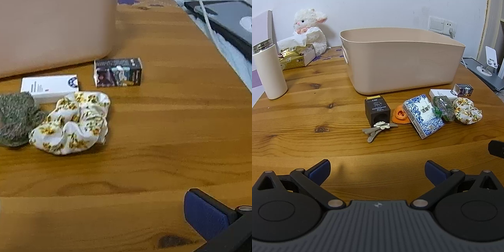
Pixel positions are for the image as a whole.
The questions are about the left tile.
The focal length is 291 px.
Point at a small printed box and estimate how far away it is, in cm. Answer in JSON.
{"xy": [118, 73], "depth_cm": 29.3}
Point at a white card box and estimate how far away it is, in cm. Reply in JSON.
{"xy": [51, 87], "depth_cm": 28.2}
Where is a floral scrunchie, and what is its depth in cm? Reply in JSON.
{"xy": [72, 127], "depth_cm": 21.9}
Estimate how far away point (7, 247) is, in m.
0.173
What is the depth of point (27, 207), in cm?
19.7
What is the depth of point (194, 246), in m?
0.171
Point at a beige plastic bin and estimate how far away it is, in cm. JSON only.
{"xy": [4, 22], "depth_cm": 26.3}
